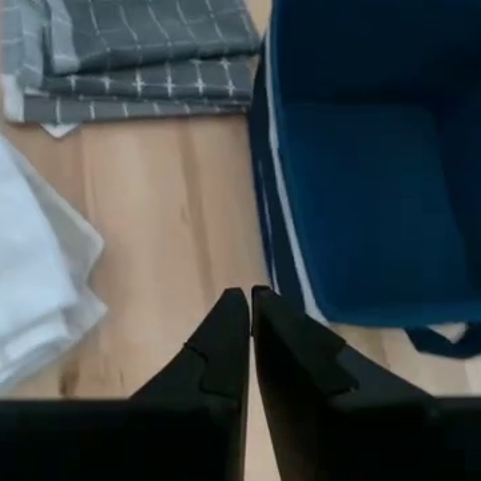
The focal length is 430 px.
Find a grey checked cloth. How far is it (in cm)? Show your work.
Location: (108, 59)
Opposite edges: (2, 61), (249, 61)
Apparent span = 249 - 2 = 247 px
Actual span ≈ 25.1 cm
Depth = focal length × actual span / apparent span = 430 × 25.1 / 247 = 43.7 cm
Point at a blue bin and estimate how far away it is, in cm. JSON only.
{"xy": [426, 167], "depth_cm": 50.3}
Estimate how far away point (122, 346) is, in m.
0.37
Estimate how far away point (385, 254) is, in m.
0.46
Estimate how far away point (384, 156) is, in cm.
49.2
